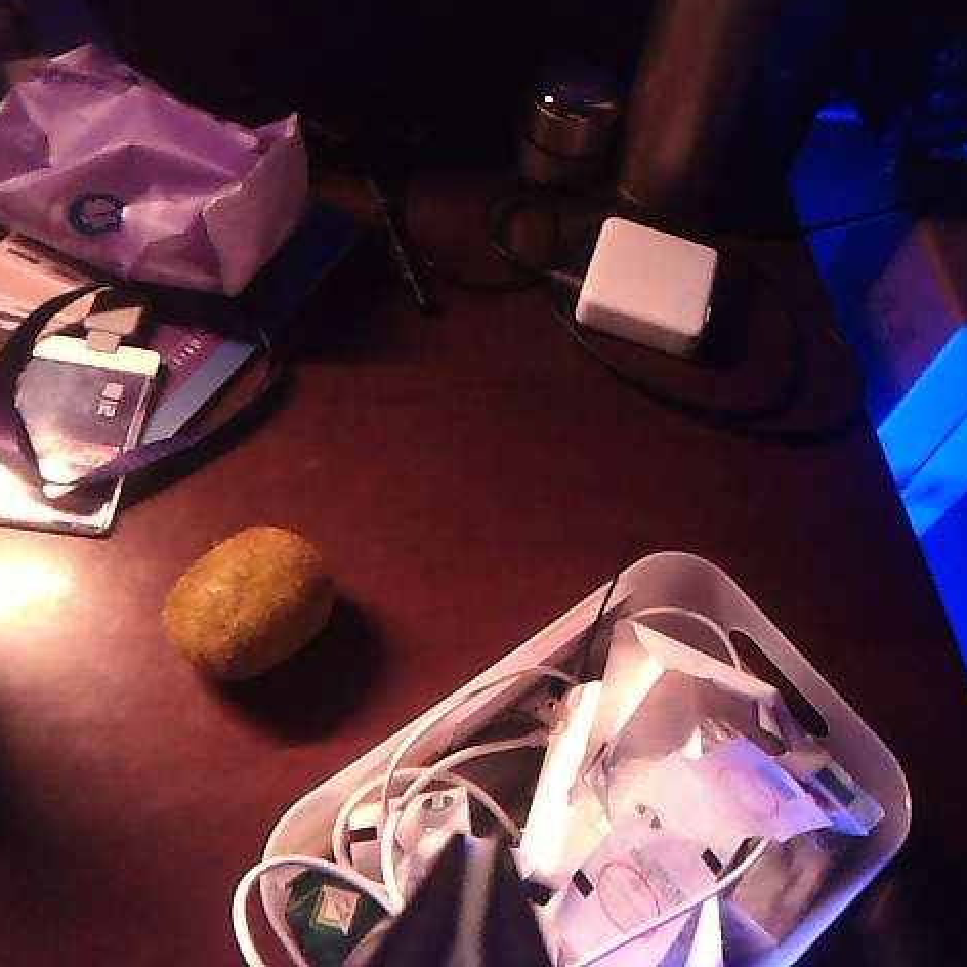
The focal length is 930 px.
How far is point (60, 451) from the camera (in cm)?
46.3
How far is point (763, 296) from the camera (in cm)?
63.1
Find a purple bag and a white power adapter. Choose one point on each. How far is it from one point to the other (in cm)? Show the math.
Purple bag: pixel (152, 189), depth ≈ 47.4 cm
White power adapter: pixel (648, 281), depth ≈ 58.1 cm
Difference in the image plane ≈ 26.2 cm
Depth difference = 58.1 - 47.4 = 10.7 cm
Distance = sqrt(difference in the image plane^2 + depth difference^2) = sqrt(26.2^2 + 10.7^2) = 28.3 cm
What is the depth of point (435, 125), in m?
0.653
